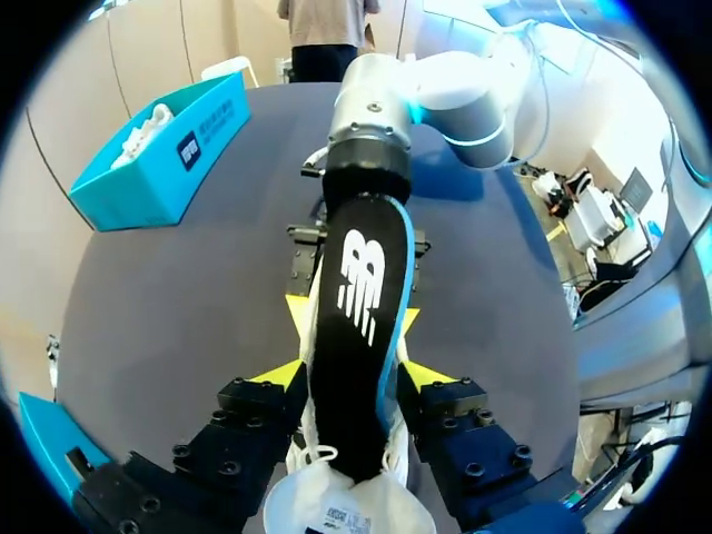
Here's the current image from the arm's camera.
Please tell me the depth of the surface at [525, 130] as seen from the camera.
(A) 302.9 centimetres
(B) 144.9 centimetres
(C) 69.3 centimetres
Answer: B
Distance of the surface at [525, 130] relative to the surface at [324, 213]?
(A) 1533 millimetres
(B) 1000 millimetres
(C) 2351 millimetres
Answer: C
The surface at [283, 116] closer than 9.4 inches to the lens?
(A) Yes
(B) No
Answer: B
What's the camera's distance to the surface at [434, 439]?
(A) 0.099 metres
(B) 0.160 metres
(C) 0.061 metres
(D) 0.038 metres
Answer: C
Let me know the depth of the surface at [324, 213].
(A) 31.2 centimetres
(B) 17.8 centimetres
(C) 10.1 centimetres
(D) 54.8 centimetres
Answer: A
